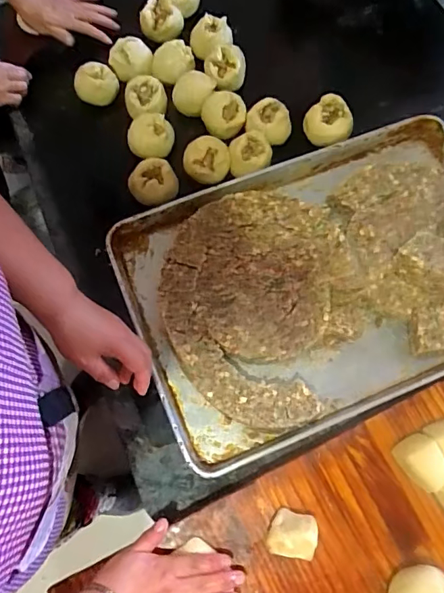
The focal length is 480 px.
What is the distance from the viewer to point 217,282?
70.1 centimetres

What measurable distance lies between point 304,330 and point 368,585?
327mm

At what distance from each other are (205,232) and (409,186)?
1.084 ft

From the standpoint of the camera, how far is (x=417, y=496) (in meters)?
0.618

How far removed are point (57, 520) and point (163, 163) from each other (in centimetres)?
54.3

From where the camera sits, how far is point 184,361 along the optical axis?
665 millimetres

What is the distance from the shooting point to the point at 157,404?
0.694 m

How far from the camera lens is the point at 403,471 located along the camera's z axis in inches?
24.54

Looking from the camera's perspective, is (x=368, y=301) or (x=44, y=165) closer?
(x=368, y=301)

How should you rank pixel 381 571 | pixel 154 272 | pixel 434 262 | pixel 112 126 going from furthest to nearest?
1. pixel 112 126
2. pixel 154 272
3. pixel 434 262
4. pixel 381 571

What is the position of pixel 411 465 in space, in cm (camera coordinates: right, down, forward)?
(24.1, 21.4, 60.3)

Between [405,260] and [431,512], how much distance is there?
336mm

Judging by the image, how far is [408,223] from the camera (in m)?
0.741

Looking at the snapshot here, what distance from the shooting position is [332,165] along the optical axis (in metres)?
0.823

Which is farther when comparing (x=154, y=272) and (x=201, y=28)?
(x=201, y=28)

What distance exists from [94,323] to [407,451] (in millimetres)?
420

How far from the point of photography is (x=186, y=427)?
0.673 metres

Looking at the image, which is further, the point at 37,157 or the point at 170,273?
the point at 37,157

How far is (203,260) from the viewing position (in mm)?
714

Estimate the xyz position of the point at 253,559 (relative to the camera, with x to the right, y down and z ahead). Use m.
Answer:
(0.039, 0.328, 0.591)

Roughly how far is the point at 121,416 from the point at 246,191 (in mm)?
394

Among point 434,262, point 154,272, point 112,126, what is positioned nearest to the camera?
point 434,262

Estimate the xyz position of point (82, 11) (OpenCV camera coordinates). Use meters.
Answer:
(-0.255, -0.522, 0.878)
